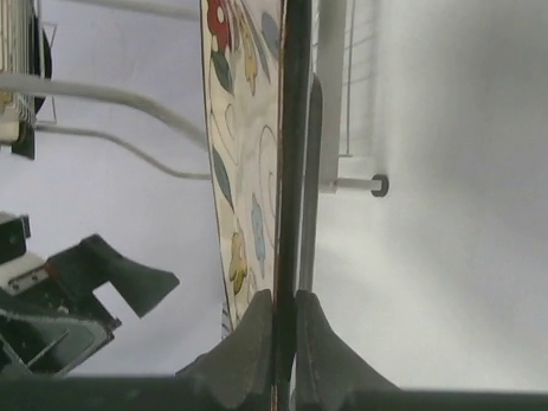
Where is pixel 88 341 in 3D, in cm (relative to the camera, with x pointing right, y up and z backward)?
(-14.8, -10.9, -36.4)

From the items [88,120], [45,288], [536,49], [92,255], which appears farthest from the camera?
[88,120]

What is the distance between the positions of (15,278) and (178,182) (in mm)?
520

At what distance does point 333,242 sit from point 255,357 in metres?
0.484

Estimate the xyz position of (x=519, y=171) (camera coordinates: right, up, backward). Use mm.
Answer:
(175, 24, -326)

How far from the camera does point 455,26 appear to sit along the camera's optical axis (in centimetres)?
38.9

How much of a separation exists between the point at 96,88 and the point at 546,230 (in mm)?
339

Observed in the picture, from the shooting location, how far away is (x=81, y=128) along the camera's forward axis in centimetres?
85.1

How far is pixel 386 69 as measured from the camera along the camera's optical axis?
47.5 centimetres

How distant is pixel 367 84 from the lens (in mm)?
505

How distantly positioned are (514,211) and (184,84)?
72.1 cm

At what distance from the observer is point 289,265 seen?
4.58 inches

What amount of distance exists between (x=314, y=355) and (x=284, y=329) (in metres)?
0.034

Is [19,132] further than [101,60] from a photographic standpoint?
No

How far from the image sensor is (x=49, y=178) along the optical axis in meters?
0.836

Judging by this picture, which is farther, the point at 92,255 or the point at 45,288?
the point at 92,255

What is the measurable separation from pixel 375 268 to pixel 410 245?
0.199 feet

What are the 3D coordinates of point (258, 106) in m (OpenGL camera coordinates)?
(-0.004, 0.028, -0.135)

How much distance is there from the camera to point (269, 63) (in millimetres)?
118

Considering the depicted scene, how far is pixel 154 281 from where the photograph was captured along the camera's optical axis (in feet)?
1.462

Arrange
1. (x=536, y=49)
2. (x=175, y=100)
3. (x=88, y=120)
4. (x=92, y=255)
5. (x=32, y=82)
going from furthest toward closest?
1. (x=175, y=100)
2. (x=88, y=120)
3. (x=92, y=255)
4. (x=32, y=82)
5. (x=536, y=49)

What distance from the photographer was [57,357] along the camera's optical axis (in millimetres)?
374

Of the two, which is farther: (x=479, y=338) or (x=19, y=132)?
(x=19, y=132)
